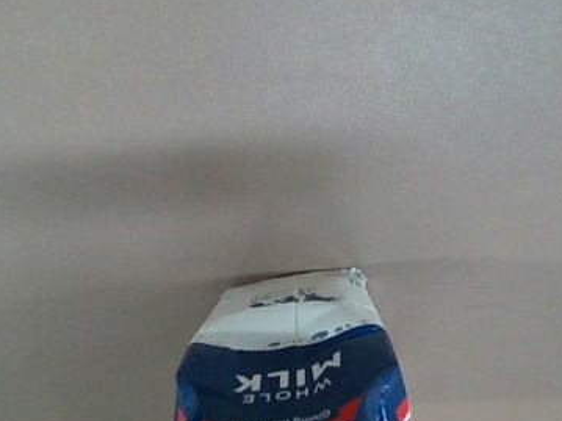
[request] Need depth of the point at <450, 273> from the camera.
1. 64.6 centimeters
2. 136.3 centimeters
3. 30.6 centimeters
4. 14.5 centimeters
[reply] 3
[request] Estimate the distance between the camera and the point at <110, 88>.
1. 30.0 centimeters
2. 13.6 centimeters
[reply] 1
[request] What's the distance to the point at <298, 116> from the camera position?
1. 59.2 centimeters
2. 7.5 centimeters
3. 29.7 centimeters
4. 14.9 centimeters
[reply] 3
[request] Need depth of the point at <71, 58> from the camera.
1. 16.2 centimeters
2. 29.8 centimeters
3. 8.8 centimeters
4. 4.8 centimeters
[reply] 2
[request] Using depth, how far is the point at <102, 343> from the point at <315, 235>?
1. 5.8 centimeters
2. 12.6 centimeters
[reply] 2
